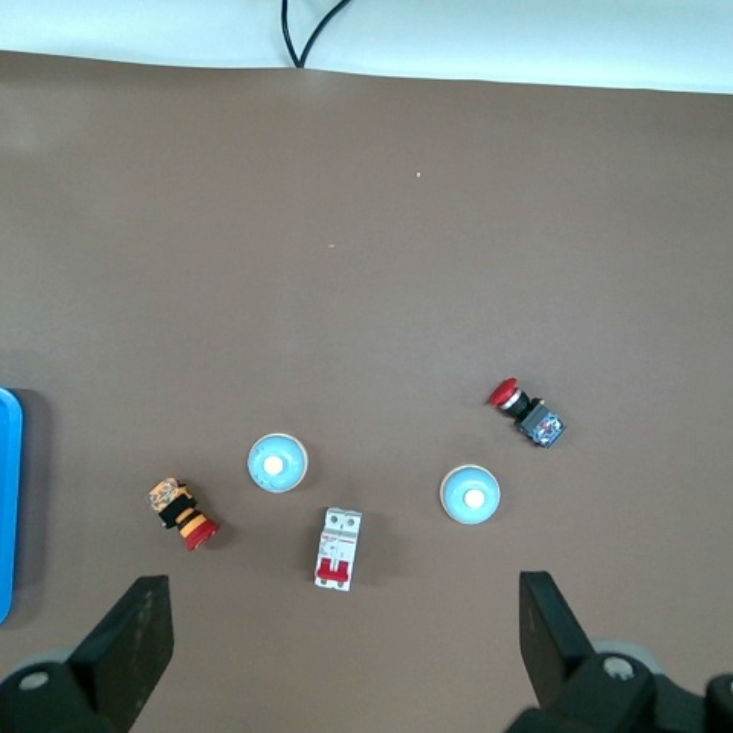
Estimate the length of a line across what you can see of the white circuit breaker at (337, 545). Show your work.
Real size ≈ 7.7 cm
Endpoints: (330, 588), (343, 510)
Size in the image = √((343 - 330)² + (588 - 510)²) = 79 px
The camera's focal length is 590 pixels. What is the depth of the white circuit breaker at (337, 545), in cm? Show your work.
Distance = focal length × real size / size in the image = 590 × 7.7 / 79 = 57.5 cm
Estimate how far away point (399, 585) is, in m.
0.644
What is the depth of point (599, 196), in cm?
66.7
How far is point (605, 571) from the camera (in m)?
0.642
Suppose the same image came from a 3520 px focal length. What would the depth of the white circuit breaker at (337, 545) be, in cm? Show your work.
Distance = focal length × real size / size in the image = 3520 × 7.7 / 79 = 343.1 cm
